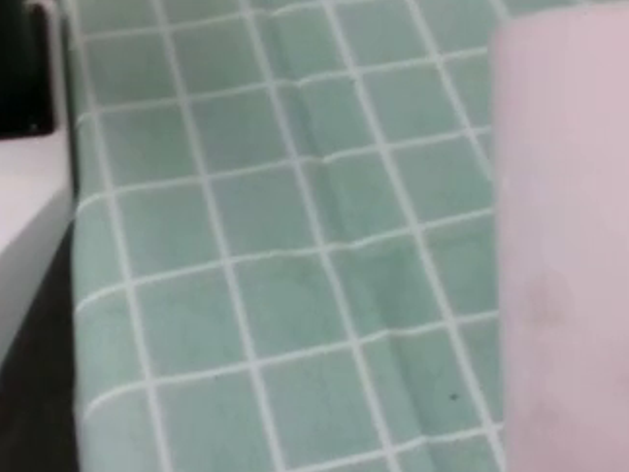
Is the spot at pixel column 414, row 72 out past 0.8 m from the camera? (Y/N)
N
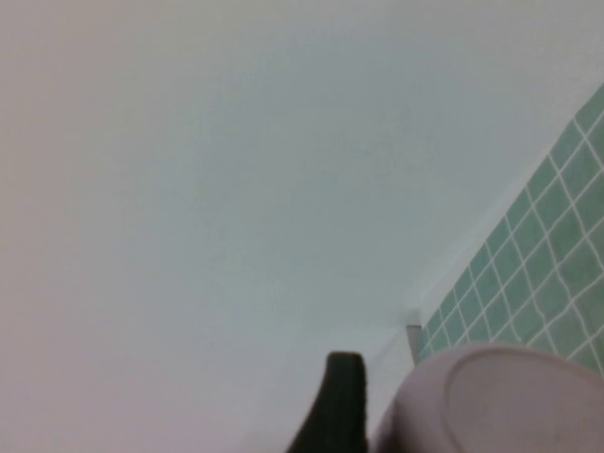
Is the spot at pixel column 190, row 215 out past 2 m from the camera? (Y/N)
N
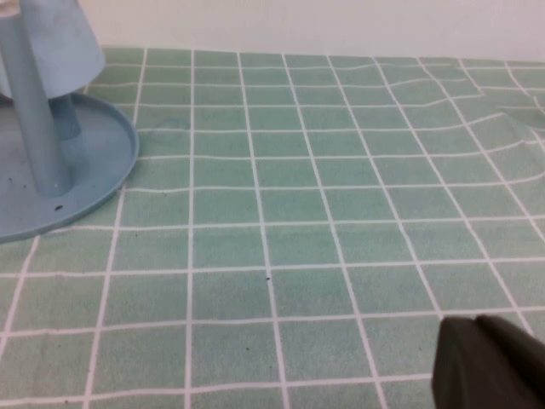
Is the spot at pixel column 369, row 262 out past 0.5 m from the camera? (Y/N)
N
